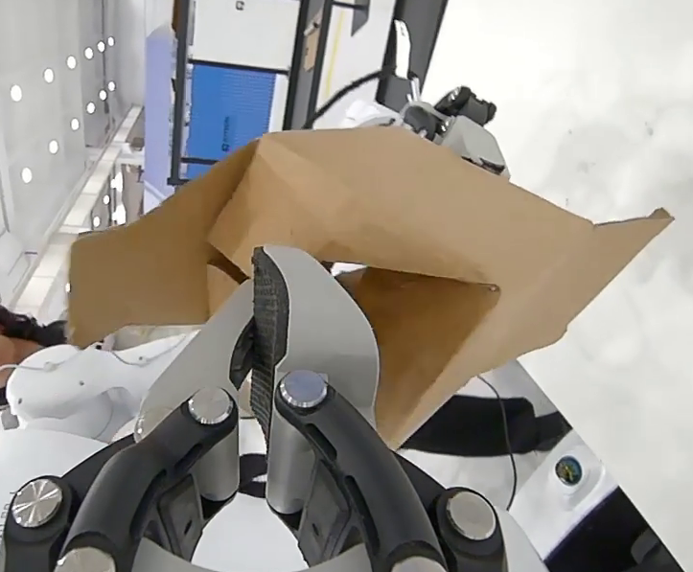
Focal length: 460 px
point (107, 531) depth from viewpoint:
0.06 m
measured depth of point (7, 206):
4.55 m
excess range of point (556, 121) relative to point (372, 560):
0.40 m
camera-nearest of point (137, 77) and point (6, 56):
Point (6, 56)
